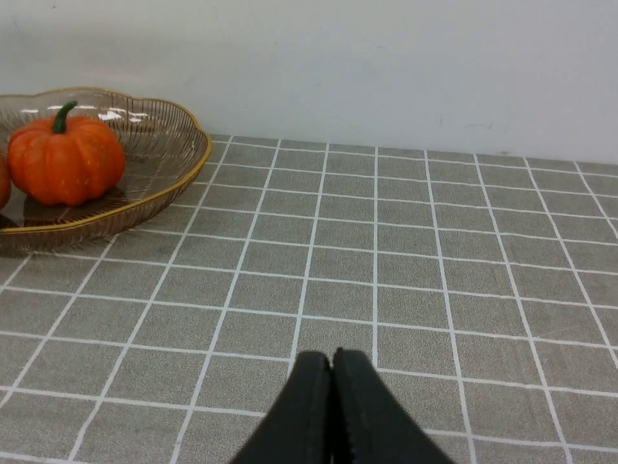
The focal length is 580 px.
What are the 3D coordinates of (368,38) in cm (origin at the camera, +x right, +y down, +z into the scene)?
(5.6, -18.2, 55.5)

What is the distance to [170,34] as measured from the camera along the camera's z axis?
0.569 meters

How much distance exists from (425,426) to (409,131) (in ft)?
1.204

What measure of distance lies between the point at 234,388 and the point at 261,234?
0.159 metres

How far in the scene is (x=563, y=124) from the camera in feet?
1.940

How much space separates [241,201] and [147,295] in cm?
14.1

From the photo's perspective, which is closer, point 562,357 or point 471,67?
point 562,357

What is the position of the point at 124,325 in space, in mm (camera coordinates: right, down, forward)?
(-113, 57, 360)

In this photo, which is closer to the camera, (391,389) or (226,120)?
(391,389)

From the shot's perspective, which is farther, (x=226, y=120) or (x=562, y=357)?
(x=226, y=120)

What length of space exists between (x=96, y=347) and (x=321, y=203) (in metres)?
0.230

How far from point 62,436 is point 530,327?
288 mm

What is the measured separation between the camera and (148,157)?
1.826ft

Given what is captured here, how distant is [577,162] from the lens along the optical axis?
0.605 meters

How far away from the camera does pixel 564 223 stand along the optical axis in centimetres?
50.2

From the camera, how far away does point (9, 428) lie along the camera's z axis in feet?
0.947

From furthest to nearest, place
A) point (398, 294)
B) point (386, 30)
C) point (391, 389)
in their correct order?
point (386, 30)
point (398, 294)
point (391, 389)

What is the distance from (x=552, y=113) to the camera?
58.5cm

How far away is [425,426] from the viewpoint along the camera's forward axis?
0.311 meters

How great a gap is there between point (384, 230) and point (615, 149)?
0.968 feet

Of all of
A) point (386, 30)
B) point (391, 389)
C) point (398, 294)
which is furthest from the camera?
point (386, 30)

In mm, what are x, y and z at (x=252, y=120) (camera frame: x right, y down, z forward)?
(-60, -117, 617)

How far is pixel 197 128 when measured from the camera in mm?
547
